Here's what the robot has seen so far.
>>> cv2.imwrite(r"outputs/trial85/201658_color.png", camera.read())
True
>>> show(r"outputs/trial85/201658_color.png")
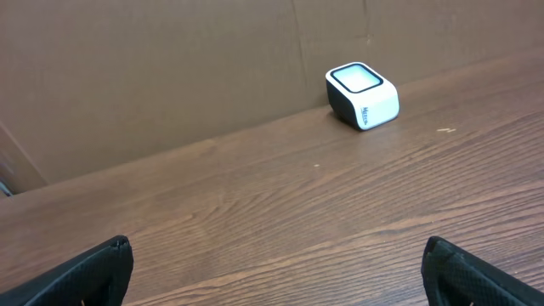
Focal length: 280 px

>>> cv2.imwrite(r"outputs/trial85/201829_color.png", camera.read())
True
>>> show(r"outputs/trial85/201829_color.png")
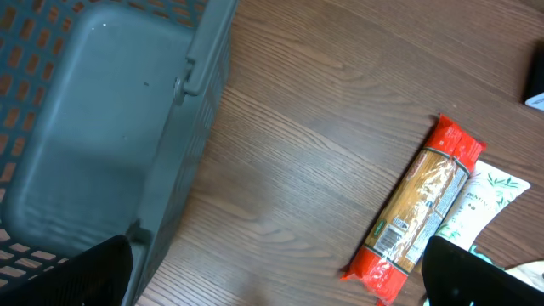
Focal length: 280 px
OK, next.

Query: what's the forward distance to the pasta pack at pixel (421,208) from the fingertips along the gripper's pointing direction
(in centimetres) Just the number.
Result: 26
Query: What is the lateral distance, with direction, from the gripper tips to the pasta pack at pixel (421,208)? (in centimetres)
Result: 22 to the right
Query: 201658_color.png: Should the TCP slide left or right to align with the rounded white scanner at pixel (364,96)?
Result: right
